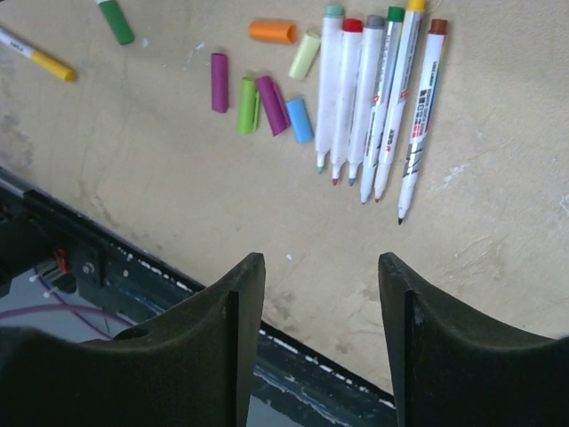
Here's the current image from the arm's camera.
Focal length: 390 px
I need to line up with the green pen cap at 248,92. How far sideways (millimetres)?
Left: 54 millimetres.
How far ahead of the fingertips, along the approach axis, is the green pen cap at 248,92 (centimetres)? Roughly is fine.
16 centimetres.
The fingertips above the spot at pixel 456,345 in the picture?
Yes.
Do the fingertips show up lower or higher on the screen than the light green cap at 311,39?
Lower.
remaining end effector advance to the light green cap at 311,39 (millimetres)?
158 millimetres.
